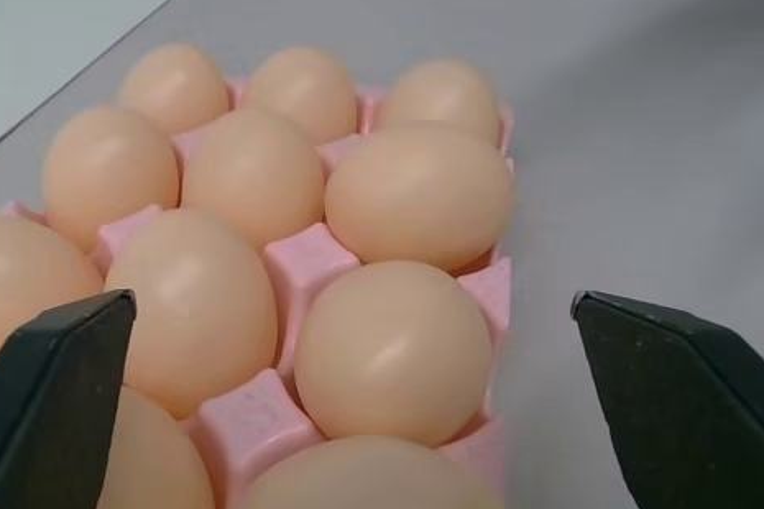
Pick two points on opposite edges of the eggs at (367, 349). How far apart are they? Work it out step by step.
True span ~ 3.8 cm
Edges: (298, 343), (491, 361)
Span in the image = sqrt((491 - 298)**2 + (361 - 343)**2) = 194 px
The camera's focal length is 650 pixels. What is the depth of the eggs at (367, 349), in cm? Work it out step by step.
Distance = focal length * true span / span in the image = 650 * 3.8 / 194 = 12.7 cm
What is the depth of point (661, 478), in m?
0.080
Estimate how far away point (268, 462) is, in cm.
11.8
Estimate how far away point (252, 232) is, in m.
0.158
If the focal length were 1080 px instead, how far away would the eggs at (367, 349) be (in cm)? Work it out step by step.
Distance = focal length * true span / span in the image = 1080 * 3.8 / 194 = 21.2 cm
